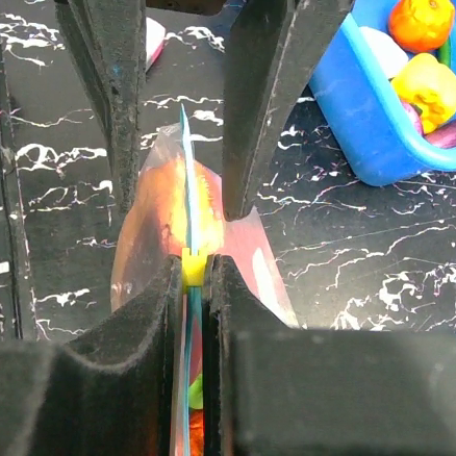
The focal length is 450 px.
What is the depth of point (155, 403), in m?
0.071
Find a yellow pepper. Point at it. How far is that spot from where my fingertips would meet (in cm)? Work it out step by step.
Where the fingertips would meet: pixel (197, 263), depth: about 14.9 cm
Yellow pepper: pixel (425, 81), depth: about 44.9 cm
Ahead = object depth - fingertip depth = 44.9 - 14.9 = 30.0 cm
Right of the fingertips: about 21.1 cm
Down from the fingertips: about -14.6 cm
Total distance = sqrt(ahead^2 + right^2 + down^2) = sqrt(30.0^2 + 21.1^2 + (-14.6)^2) = 39.5 cm
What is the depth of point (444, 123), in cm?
46.5
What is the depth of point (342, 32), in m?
0.377
